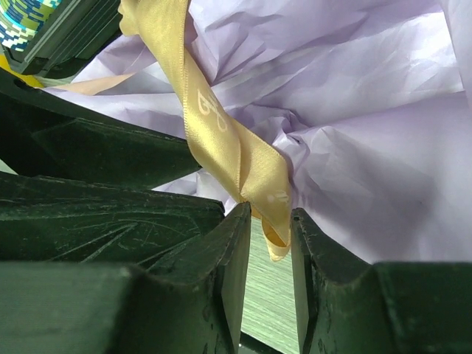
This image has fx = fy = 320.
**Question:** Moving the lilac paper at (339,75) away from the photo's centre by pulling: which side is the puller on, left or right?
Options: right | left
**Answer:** right

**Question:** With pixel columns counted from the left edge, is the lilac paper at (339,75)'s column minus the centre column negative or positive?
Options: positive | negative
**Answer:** positive

